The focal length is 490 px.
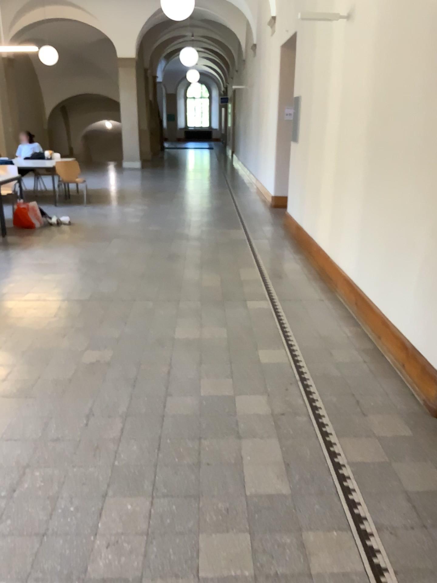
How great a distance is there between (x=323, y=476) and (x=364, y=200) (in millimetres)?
2356

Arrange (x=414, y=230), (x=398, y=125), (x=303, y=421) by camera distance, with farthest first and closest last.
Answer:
(x=398, y=125)
(x=414, y=230)
(x=303, y=421)

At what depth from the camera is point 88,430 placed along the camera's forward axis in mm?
2527

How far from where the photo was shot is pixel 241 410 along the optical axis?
2.73 m

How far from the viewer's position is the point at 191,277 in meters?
4.91

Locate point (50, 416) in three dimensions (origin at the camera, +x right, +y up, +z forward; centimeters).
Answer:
(-91, -71, 264)

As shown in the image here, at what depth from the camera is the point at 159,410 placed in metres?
2.72

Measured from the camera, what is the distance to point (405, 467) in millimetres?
2279

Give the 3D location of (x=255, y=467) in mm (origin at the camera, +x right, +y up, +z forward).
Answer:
(174, -846, 2273)

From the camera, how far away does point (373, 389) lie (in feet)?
9.63

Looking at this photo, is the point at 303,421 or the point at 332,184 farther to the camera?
the point at 332,184

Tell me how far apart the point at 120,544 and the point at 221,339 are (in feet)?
6.15

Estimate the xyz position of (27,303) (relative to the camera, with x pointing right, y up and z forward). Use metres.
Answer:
(-1.64, -0.15, 4.21)

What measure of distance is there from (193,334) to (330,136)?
101 inches

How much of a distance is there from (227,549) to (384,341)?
1.98 meters

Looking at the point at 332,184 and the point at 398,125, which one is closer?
the point at 398,125

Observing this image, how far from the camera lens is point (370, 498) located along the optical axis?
2080 mm

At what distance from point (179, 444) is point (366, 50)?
3281 mm

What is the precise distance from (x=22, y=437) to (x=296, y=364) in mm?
1709

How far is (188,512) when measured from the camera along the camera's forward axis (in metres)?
2.01

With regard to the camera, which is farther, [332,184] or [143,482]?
[332,184]

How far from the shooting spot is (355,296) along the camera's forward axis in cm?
408

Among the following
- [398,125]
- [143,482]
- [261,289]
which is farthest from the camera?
[261,289]
